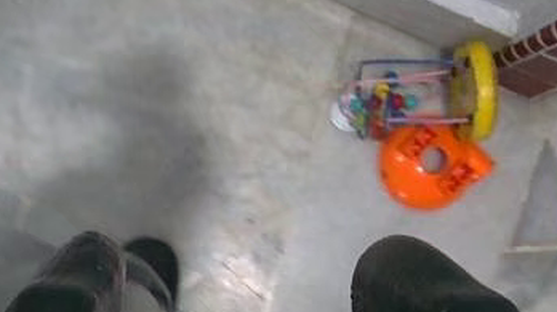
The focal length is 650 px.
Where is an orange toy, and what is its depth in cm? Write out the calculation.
Position in the image: (428, 168)
Edges: (402, 126), (457, 197)
Apparent size = sqrt((457 - 402)^2 + (197 - 126)^2) = 90 px
Real size: about 8.4 cm
Depth = focal length * real size / apparent size = 650 * 8.4 / 90 = 60.7 cm
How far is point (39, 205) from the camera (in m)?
0.637
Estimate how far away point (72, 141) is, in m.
0.635
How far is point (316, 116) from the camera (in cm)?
62.8
